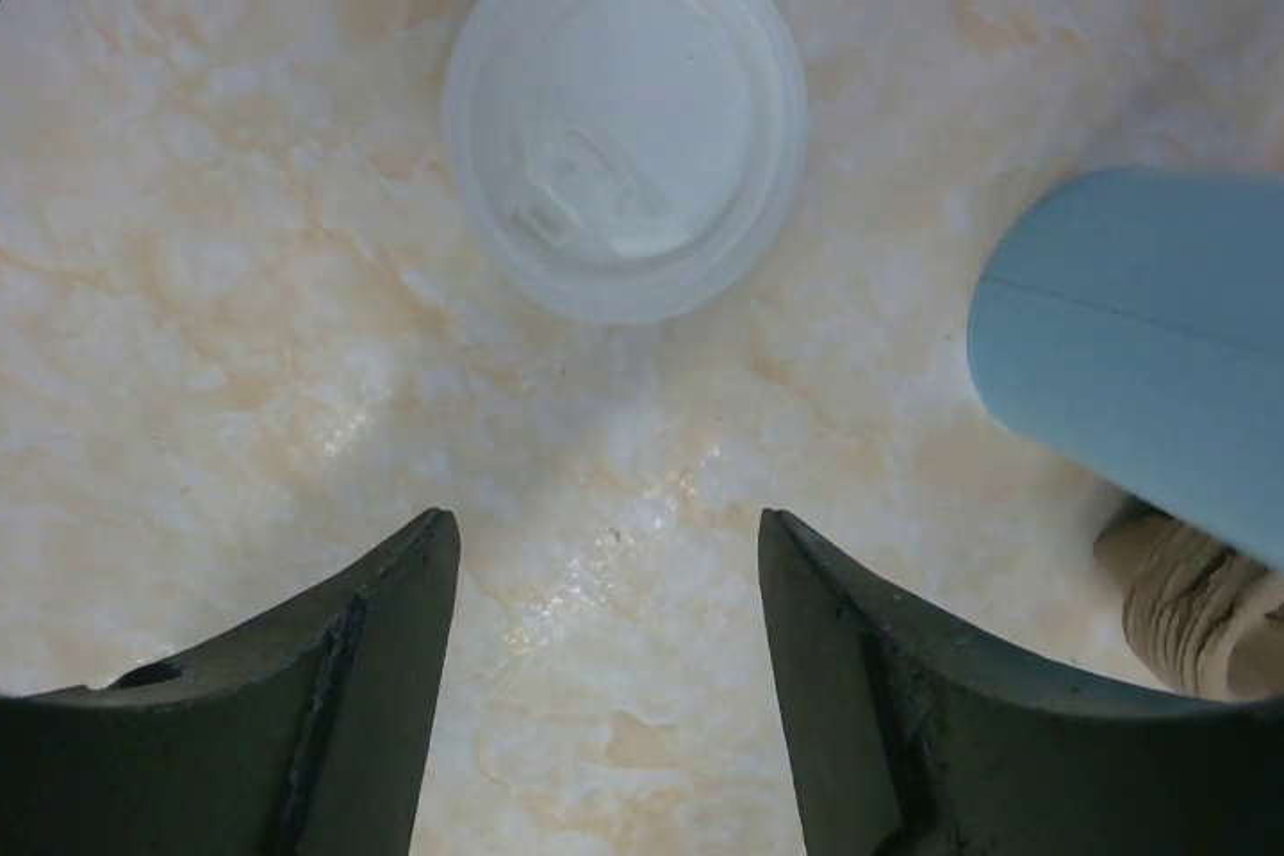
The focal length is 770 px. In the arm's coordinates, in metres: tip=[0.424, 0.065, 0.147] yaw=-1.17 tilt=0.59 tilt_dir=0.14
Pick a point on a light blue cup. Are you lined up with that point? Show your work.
Light blue cup: at (1158, 329)
Going straight down, the gripper lands at: (545, 378)
Offset right in the image ~ 0.155 m
Offset up in the image ~ 0.028 m
Image right, in the arm's axes = (cos(yaw), sin(yaw)) = (cos(-1.17), sin(-1.17)) = (0.390, -0.921)
Image up, in the arm's axes = (-sin(yaw), cos(yaw)) = (0.921, 0.390)
Move = offset right * image right + offset up * image up = 0.155 * (0.390, -0.921) + 0.028 * (0.921, 0.390) = (0.086, -0.132) m
Target = tip + move = (0.424, 0.065) + (0.086, -0.132) = (0.510, -0.067) m
Distance to move = sqrt(0.086**2 + (-0.132)**2) = 0.158 m
Lined up (within 0.02 m)? 0.158 >= 0.02, so no
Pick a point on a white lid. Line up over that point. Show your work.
White lid: at (628, 106)
Going straight down, the gripper lands at: (545, 378)
Offset right in the image ~ 0.018 m
Offset up in the image ~ 0.083 m
Image right, in the arm's axes = (cos(yaw), sin(yaw)) = (cos(-1.17), sin(-1.17)) = (0.390, -0.921)
Image up, in the arm's axes = (-sin(yaw), cos(yaw)) = (0.921, 0.390)
Move = offset right * image right + offset up * image up = 0.018 * (0.390, -0.921) + 0.083 * (0.921, 0.390) = (0.083, 0.016) m
Target = tip + move = (0.424, 0.065) + (0.083, 0.016) = (0.507, 0.081) m
Distance to move = sqrt(0.083**2 + 0.016**2) = 0.085 m
Lined up already (within 0.02 m)? 0.085 >= 0.02, so no
